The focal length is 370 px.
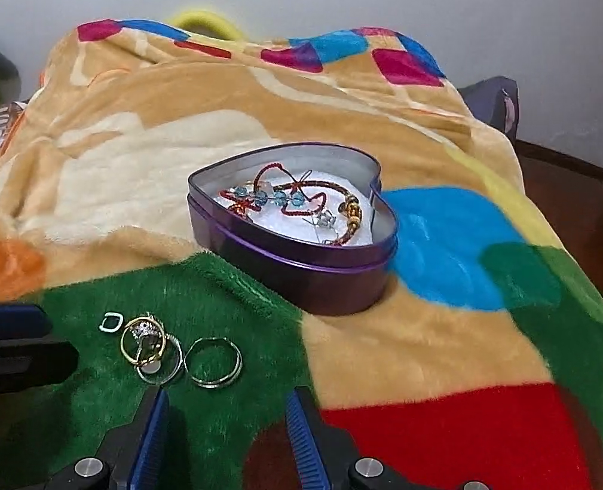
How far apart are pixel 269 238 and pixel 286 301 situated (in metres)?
0.026

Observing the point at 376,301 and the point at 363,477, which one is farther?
the point at 376,301

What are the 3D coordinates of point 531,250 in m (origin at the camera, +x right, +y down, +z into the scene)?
(0.146, -0.003, 0.199)

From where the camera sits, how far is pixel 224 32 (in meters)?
1.211

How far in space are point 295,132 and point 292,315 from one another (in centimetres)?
18.4

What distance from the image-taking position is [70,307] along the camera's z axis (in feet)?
0.482

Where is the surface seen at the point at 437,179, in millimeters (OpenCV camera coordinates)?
(94, -46, 238)

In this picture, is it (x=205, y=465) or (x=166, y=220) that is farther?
(x=166, y=220)

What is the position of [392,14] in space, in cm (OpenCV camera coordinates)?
(38.6, -87.0, 116.5)

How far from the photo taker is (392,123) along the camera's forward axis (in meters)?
0.309

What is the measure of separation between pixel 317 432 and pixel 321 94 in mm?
309

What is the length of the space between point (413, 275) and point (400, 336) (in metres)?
0.039

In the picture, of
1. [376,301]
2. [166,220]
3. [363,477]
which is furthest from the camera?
[166,220]

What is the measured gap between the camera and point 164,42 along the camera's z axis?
1.804 feet

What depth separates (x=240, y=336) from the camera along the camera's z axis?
139 millimetres

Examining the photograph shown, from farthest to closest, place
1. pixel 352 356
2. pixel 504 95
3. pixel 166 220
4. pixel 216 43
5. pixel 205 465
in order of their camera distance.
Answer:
pixel 504 95, pixel 216 43, pixel 166 220, pixel 352 356, pixel 205 465

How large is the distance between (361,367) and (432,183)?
153mm

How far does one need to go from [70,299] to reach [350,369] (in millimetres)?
132

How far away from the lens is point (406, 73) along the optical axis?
1.945ft

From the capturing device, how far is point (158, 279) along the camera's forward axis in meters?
0.162

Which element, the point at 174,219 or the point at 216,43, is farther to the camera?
the point at 216,43

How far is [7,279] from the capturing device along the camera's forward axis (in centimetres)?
15.9

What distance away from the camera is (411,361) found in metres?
0.130
